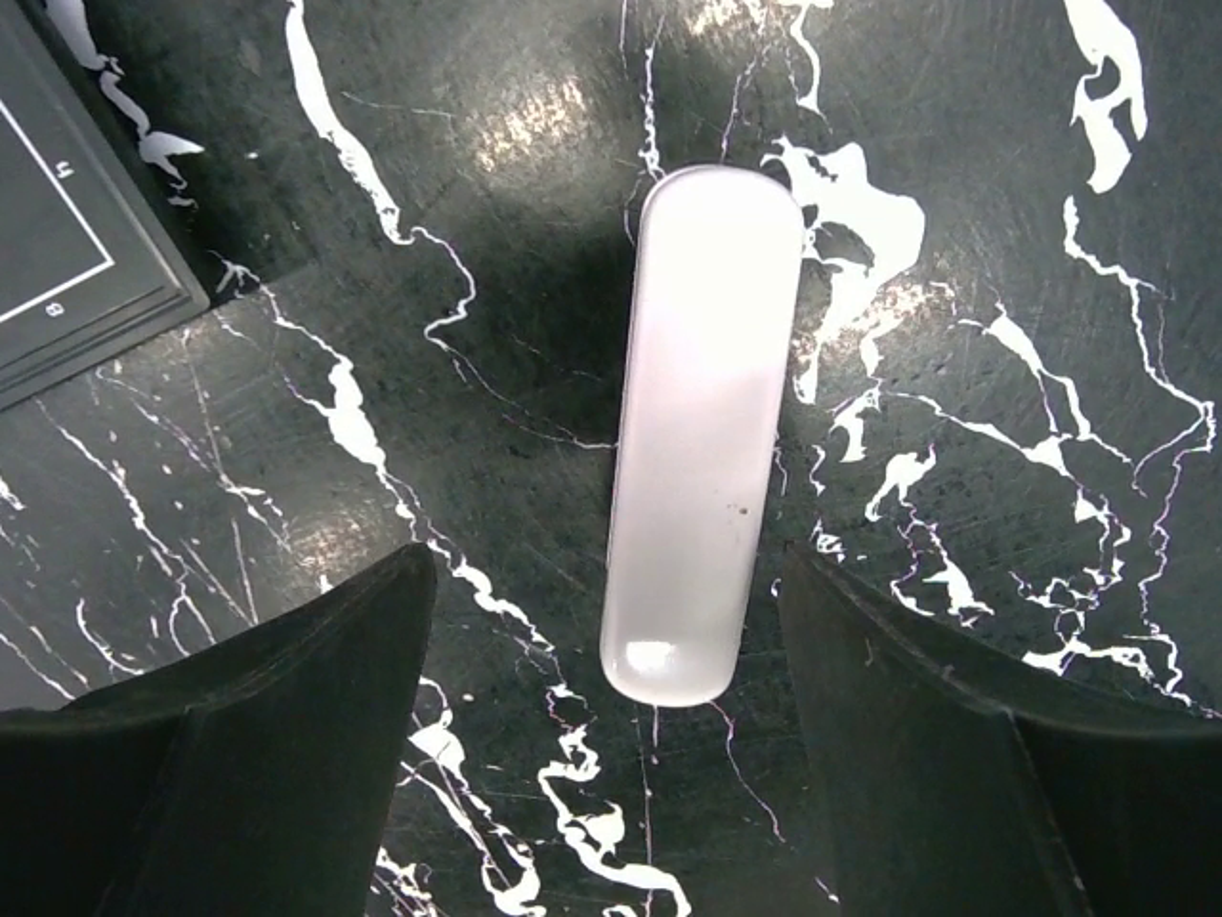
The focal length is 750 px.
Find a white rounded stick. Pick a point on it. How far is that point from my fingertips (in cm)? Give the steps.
Where the fingertips would meet: at (604, 565), depth ≈ 14.9 cm
White rounded stick: at (718, 258), depth ≈ 12.7 cm
Ahead = object depth - fingertip depth = 12.7 - 14.9 = -2.2 cm
Right of the fingertips ≈ 2.0 cm
Down from the fingertips ≈ -5.5 cm
Straight-line distance = sqrt(ahead^2 + right^2 + down^2) = sqrt((-2.2)^2 + 2.0^2 + (-5.5)^2) = 6.3 cm
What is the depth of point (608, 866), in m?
0.254
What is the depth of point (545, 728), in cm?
22.7
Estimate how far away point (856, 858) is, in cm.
10.5
